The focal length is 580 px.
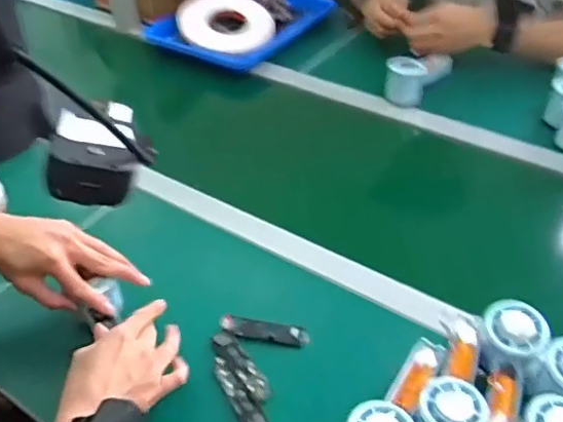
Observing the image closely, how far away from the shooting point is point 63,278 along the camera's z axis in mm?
580

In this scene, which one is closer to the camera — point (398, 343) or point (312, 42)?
point (398, 343)

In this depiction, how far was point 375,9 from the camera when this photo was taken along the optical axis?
3.397 feet

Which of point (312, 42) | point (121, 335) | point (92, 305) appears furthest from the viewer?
point (312, 42)

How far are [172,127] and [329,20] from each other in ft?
1.56

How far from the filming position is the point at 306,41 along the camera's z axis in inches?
46.49

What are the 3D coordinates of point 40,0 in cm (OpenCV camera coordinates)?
(-51.6, -45.2, 126.0)

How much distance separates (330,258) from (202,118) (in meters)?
0.71

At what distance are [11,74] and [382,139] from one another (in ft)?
2.70

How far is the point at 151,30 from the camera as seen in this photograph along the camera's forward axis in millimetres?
1144

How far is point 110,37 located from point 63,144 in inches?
44.76

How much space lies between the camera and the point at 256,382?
22.81 inches

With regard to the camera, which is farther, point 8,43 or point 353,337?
point 353,337

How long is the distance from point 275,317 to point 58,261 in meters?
0.30

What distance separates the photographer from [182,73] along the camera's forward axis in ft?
4.18

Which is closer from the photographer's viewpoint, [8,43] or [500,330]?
[8,43]

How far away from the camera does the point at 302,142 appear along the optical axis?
1142 mm

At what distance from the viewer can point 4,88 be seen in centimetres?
29.5

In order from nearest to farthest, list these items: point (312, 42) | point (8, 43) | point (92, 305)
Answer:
point (8, 43) → point (92, 305) → point (312, 42)

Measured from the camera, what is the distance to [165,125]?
4.715 feet

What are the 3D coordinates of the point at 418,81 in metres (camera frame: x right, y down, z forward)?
(0.229, -0.216, 0.953)

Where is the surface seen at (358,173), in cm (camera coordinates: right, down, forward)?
(15.0, -7.4, 112.2)

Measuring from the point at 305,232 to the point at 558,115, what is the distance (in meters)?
0.57
